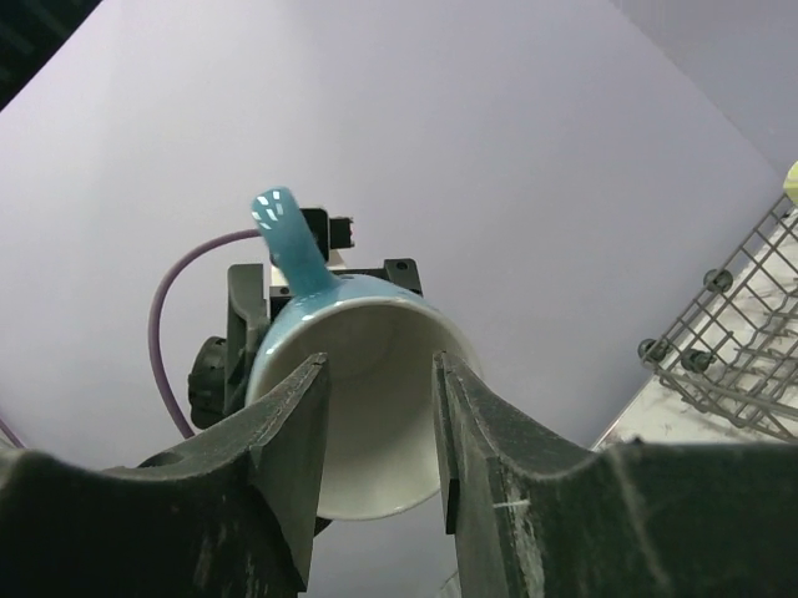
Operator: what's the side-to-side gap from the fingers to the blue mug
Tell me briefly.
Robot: Should be 0.2 inches left.
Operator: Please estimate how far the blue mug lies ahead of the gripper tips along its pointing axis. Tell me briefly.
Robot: About 1.9 inches along the axis.
